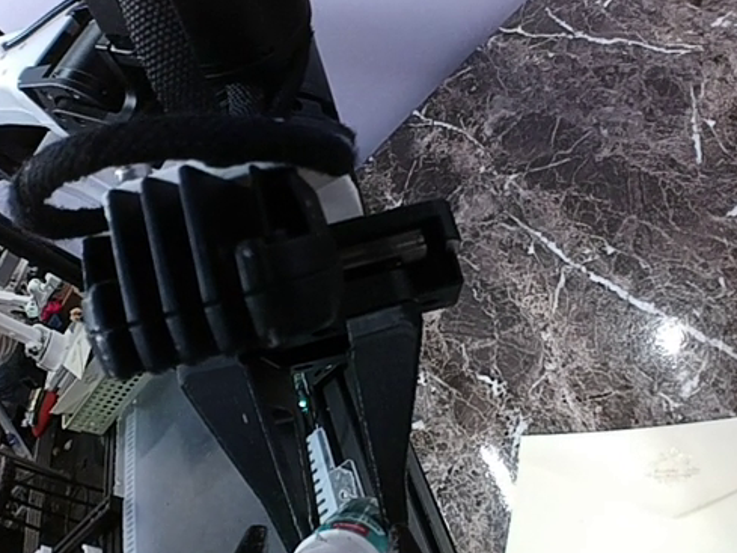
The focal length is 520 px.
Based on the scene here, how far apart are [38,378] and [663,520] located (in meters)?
3.463

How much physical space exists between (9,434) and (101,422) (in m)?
2.837

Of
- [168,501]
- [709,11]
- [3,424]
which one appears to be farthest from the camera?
[3,424]

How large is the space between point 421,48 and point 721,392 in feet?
1.766

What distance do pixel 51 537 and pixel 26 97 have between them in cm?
308.4

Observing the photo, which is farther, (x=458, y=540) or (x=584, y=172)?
(x=584, y=172)

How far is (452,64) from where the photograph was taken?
65.4 cm

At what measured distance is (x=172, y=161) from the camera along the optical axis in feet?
0.200

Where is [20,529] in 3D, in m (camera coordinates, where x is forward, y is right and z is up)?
(2.299, -2.025, -1.504)

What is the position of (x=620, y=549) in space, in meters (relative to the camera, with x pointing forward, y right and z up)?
(0.255, 0.153, -0.160)

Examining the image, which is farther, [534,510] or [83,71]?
[534,510]

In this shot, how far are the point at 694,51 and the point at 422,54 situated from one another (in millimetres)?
352

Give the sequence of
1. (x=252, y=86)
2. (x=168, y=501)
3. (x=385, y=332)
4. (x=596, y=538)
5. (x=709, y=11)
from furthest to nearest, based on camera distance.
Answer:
(x=168, y=501), (x=709, y=11), (x=596, y=538), (x=252, y=86), (x=385, y=332)

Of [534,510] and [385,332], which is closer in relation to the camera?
[385,332]

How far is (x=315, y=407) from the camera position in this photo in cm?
49.9

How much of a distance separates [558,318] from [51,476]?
303.0 cm

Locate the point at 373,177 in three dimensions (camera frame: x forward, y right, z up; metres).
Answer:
(0.636, 0.006, 0.124)

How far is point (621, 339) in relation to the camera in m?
0.326

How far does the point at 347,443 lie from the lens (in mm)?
450

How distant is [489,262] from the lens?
0.444 meters

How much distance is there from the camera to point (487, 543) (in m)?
0.317

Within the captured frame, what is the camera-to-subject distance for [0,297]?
1026 mm

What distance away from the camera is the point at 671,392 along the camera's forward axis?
0.932 ft
